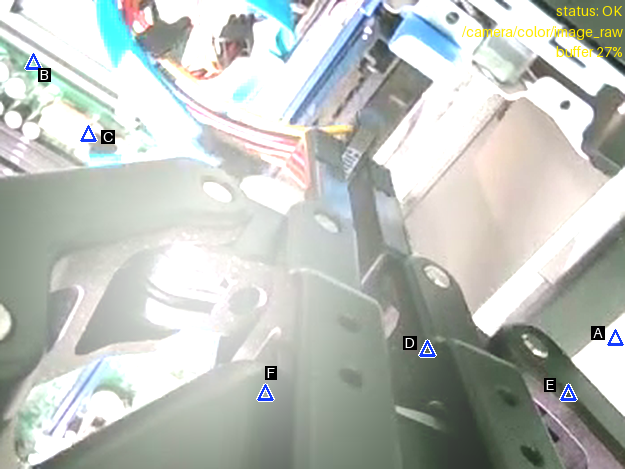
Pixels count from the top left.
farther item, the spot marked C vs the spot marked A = the spot marked A
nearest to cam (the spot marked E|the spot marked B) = the spot marked E
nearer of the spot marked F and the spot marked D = the spot marked F
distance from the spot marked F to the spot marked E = 54mm
